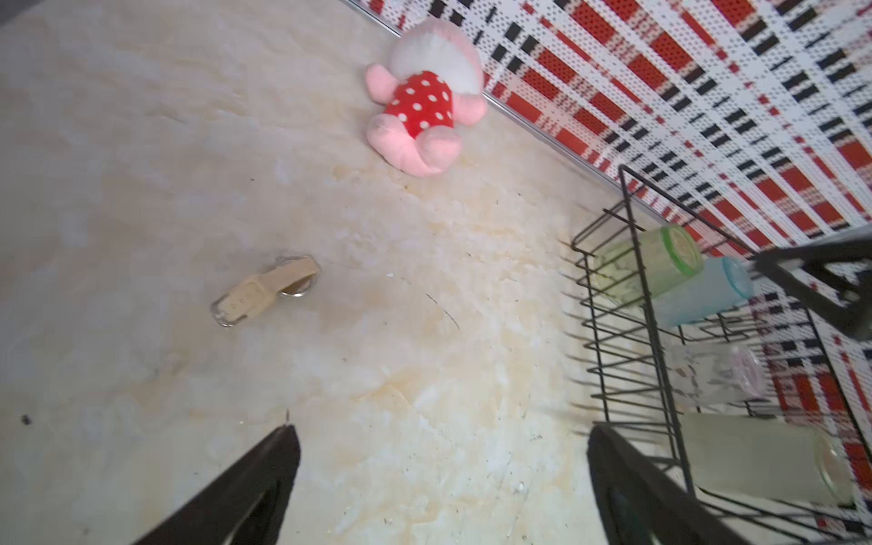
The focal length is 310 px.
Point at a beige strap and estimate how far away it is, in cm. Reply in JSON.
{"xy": [264, 292], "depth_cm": 21.2}
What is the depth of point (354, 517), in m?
0.220
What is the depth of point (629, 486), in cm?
7.2
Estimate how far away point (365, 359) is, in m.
0.261
